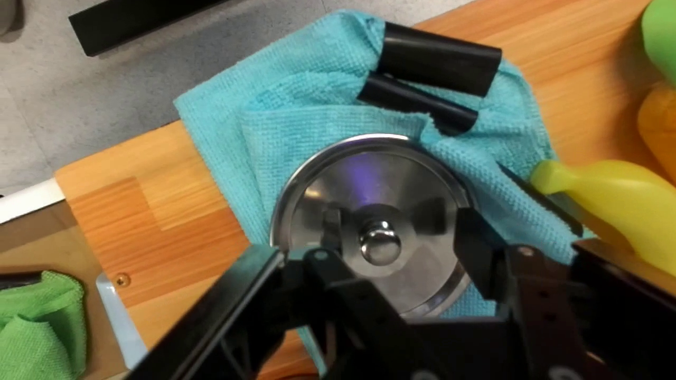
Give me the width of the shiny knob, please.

18 mm

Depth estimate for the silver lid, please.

189 mm

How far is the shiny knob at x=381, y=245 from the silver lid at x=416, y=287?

32 mm

